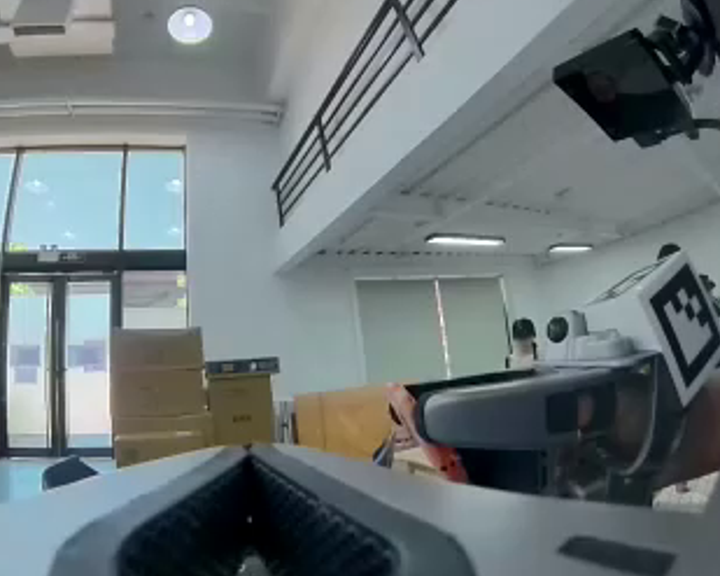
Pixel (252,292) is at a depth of 4.48 m.
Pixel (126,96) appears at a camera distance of 3.67 m.
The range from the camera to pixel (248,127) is 4.87 m.
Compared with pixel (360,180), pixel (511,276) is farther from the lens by 3.87 m.
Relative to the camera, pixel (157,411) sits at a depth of 2.49 m.
